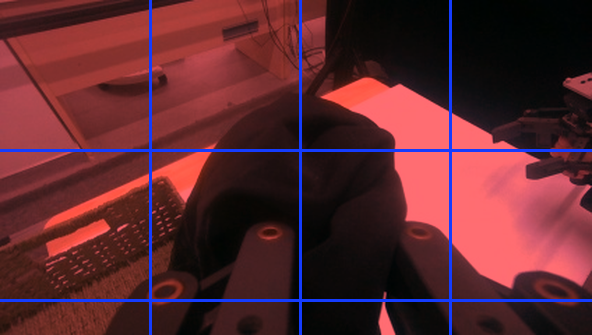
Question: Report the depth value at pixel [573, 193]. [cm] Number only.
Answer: 53.7

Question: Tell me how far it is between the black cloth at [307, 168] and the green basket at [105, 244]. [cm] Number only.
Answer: 40.9

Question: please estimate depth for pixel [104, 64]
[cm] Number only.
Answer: 127.1

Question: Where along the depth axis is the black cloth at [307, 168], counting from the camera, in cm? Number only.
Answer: 8.8

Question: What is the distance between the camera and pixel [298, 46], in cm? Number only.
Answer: 186.9

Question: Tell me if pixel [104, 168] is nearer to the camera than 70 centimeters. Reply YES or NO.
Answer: NO

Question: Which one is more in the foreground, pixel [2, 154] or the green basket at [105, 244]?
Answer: green basket at [105, 244]

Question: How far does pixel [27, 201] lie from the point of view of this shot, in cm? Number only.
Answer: 125.0

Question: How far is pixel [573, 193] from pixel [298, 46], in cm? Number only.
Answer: 162.4

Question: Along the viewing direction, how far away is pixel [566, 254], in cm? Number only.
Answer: 45.5

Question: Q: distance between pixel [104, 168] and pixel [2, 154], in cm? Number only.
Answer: 34.4

